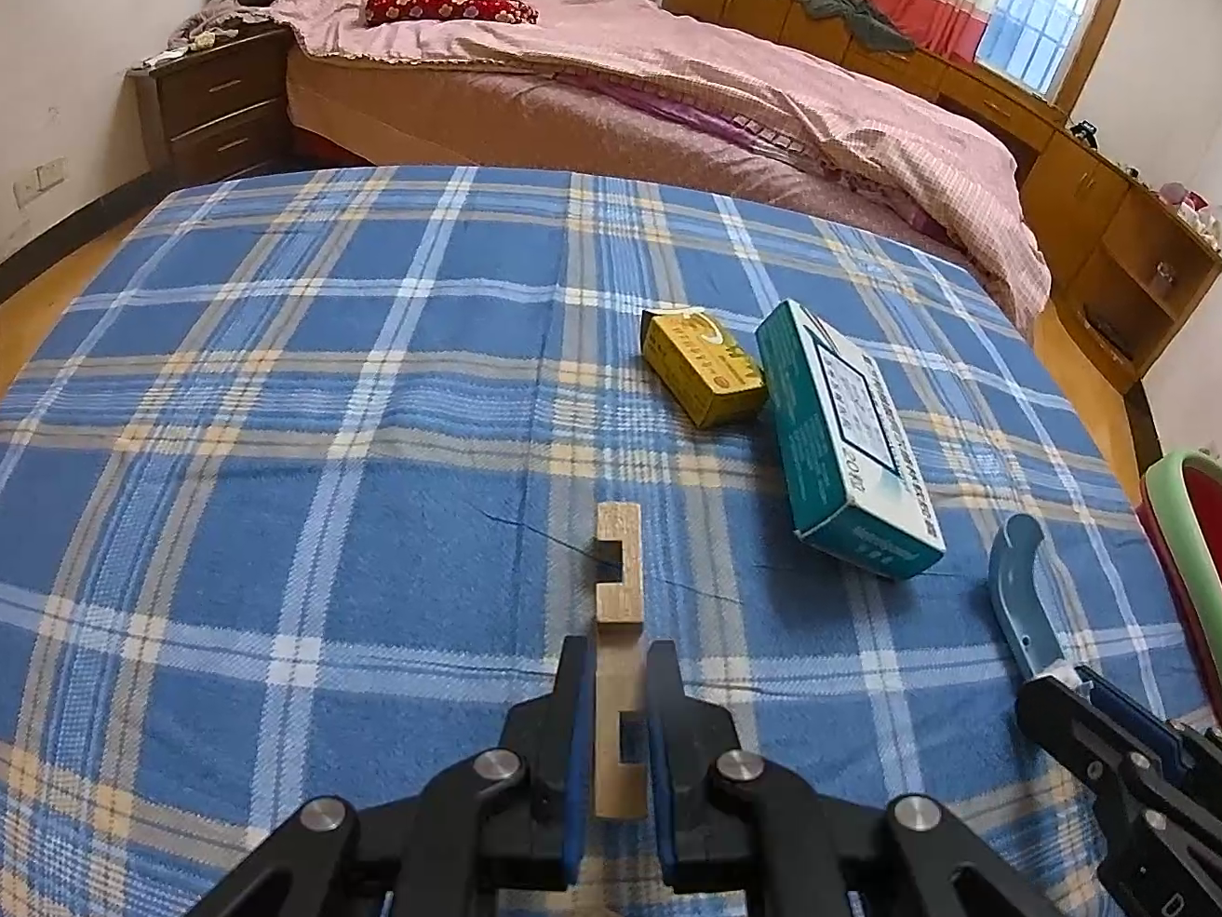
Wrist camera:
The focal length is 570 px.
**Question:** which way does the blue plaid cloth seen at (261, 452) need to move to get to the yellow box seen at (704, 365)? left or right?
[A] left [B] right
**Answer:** B

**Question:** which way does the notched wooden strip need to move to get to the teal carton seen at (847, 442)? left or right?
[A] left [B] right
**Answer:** B

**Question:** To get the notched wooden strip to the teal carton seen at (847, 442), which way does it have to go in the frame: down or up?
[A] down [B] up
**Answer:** B

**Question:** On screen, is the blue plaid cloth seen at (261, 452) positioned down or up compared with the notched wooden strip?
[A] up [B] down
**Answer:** A

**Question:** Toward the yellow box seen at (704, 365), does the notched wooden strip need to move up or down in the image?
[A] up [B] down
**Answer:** A

